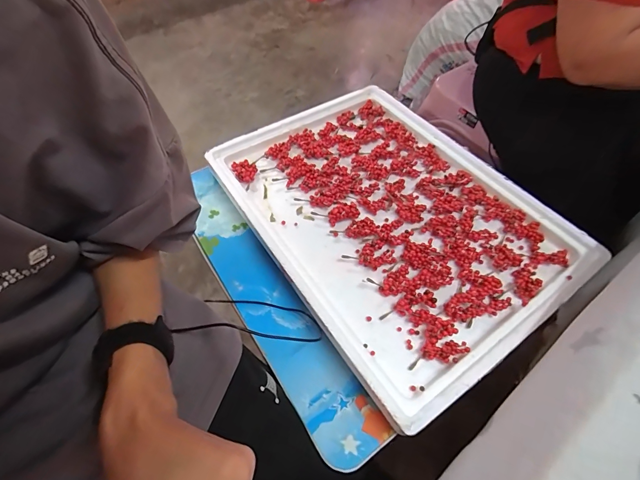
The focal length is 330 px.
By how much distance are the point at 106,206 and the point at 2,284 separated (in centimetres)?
8.7

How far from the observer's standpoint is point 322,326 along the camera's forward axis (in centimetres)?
45.9

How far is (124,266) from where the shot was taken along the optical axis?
1.044 feet

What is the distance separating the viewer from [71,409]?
305 mm

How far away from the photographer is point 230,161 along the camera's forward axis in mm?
655

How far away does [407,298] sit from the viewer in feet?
1.604

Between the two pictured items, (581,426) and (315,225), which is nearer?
(581,426)

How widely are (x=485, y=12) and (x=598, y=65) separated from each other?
34.99 inches

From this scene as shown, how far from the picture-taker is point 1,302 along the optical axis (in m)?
0.238

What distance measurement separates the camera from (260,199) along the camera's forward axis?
2.053 ft

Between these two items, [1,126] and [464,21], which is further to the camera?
[464,21]

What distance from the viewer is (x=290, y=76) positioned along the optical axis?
1.745 metres

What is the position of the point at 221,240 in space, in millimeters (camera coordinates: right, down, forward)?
(-183, 1, 603)

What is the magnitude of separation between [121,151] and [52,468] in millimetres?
287

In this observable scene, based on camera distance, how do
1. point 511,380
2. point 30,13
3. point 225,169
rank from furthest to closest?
point 225,169, point 511,380, point 30,13

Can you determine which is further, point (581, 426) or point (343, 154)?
point (343, 154)

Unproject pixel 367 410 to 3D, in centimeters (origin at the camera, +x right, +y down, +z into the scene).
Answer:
(6.5, 23.2, 44.4)

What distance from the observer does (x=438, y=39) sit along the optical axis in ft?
4.568

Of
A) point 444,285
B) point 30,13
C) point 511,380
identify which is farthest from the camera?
point 444,285

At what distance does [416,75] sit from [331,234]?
1.381 m

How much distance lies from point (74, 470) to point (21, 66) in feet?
1.081

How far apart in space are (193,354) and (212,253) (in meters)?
0.209

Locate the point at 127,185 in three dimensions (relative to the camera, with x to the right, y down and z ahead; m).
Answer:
(-0.157, -0.044, 0.268)
